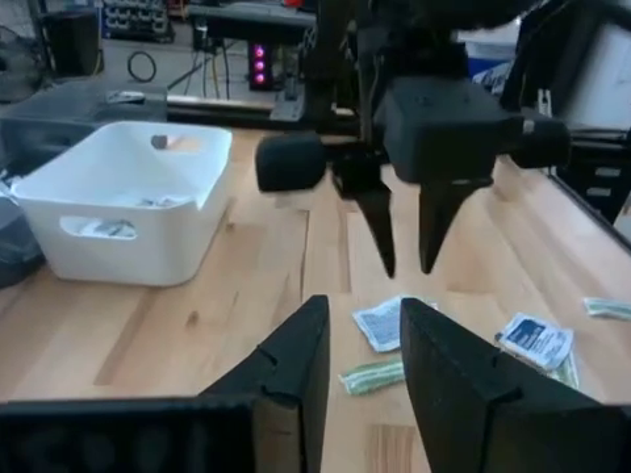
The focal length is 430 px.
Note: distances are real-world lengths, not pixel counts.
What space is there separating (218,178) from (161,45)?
151.10 inches

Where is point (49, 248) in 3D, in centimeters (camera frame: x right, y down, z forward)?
(-21.3, 1.0, 34.6)

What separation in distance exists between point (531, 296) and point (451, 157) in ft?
0.864

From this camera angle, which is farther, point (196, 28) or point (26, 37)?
point (26, 37)

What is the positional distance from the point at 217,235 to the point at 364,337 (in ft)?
0.635

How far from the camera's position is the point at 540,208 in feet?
1.771

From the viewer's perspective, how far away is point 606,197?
29.73 inches

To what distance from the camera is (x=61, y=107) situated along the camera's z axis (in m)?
0.587

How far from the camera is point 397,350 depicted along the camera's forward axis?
1.057 ft

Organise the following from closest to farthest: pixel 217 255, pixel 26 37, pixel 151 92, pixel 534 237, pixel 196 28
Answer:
pixel 217 255
pixel 534 237
pixel 151 92
pixel 196 28
pixel 26 37

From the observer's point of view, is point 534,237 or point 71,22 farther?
point 71,22

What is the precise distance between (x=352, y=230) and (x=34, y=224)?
289 mm

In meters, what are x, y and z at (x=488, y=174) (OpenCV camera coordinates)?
(0.078, -0.028, 0.189)

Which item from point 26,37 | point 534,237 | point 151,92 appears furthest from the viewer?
point 26,37

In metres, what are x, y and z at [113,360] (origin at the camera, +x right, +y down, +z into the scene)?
(-0.141, 0.087, 0.299)

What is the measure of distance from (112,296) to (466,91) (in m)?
0.307

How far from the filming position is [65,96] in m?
0.605

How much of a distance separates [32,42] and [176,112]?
2833 millimetres

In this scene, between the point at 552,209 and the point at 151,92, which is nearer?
the point at 552,209

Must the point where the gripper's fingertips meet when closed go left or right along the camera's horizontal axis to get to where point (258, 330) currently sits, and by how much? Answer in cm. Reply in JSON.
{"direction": "left", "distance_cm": 5.8}

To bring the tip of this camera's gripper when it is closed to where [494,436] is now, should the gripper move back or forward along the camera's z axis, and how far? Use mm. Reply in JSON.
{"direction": "back", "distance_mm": 51}

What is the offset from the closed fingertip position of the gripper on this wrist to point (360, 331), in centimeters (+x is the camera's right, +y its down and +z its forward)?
(2.2, 5.6, 22.8)

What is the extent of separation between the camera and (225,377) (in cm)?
6.6

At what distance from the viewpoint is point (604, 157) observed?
724mm

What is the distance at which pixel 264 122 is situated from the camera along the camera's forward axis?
0.719 m

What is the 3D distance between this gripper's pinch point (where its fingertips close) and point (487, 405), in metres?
0.051

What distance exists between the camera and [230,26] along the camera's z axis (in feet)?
3.196
